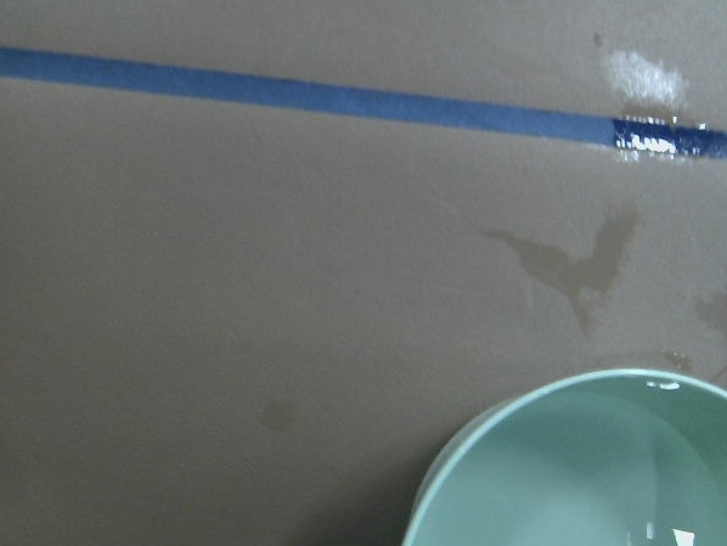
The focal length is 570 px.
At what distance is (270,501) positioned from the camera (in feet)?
0.564

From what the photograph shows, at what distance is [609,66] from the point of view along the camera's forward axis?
0.191 m

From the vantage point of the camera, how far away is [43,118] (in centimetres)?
17.7

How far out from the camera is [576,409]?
6.92 inches

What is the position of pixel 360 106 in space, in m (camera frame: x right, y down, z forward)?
(-0.001, -0.054, 0.185)

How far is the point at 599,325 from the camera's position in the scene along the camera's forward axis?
184 mm

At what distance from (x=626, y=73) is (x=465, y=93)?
57mm

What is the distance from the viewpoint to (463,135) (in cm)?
18.7

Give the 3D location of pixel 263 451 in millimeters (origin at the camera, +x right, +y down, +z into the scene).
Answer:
(-31, 55, 173)

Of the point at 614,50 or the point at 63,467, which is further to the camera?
the point at 614,50

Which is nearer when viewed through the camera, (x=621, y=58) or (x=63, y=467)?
(x=63, y=467)

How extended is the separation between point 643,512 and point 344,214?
0.443 feet

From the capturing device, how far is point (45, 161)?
6.93 inches

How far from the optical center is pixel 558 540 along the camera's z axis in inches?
6.88

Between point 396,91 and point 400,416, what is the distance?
10.5 cm

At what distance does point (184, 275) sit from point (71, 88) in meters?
0.069

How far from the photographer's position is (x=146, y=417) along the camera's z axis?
171 mm

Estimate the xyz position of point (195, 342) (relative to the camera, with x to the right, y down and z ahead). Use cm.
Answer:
(-5.2, 2.1, 17.5)

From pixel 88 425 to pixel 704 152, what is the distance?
218mm

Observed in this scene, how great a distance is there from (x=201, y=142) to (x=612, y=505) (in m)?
0.174
